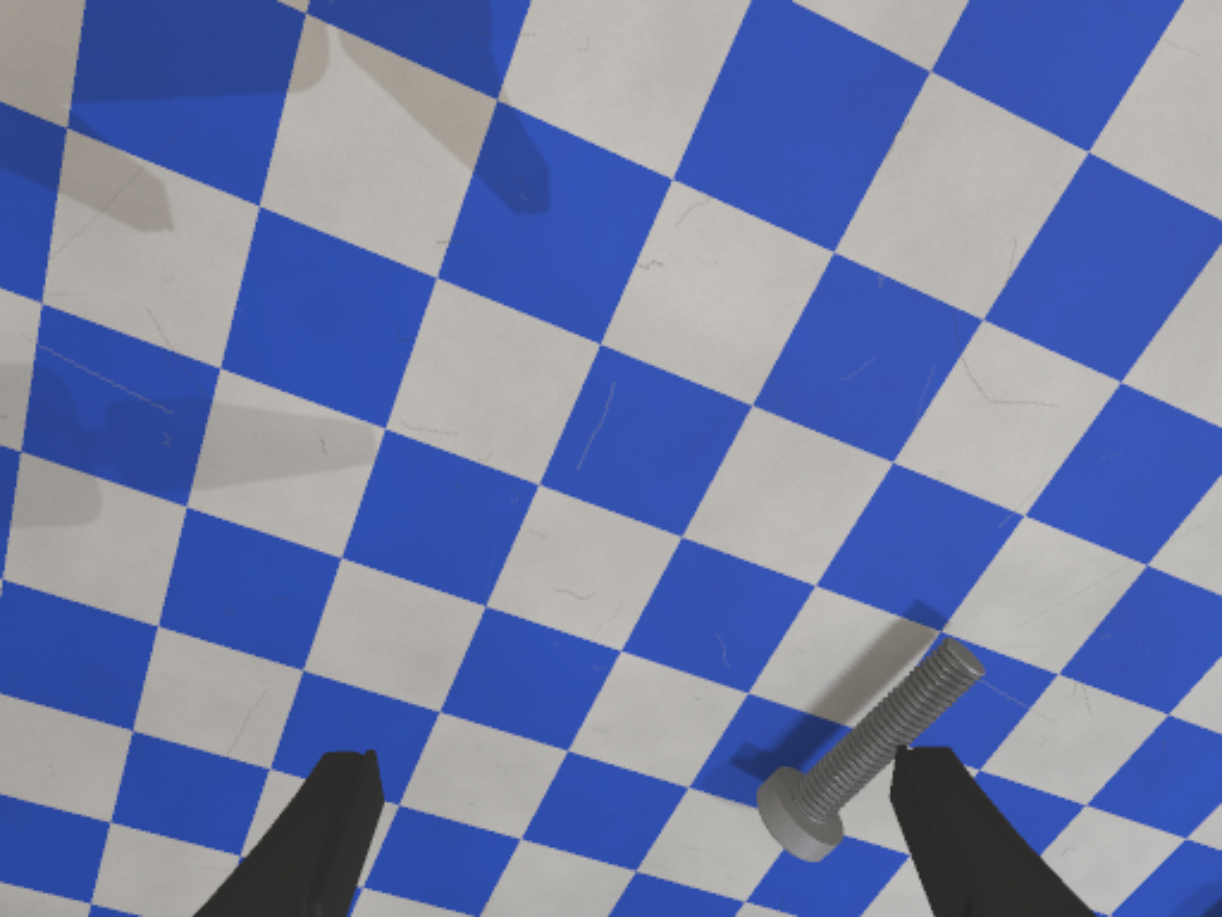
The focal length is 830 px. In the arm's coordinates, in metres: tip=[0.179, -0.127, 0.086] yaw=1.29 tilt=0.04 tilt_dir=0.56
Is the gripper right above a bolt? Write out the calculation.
Bolt: pixel (862, 753)
Spot straight below the gripper: (614, 432)
Offset right in the image ≈ 0.078 m
Offset up in the image ≈ -0.109 m
Image right, in the arm's axes = (cos(yaw), sin(yaw)) = (cos(1.29), sin(1.29)) = (0.277, 0.961)
Image up, in the arm's axes = (-sin(yaw), cos(yaw)) = (-0.961, 0.277)
Move = offset right · image right + offset up · image up = 0.078 · (0.277, 0.961) + (-0.109) · (-0.961, 0.277) = (0.126, 0.045) m
Target = tip + move = (0.179, -0.127) + (0.126, 0.045) = (0.305, -0.082) m
Length of the move = √(0.126² + 0.045²) = 0.134 m
Lined up (within 0.02 m)? 0.134 ≥ 0.02, so no
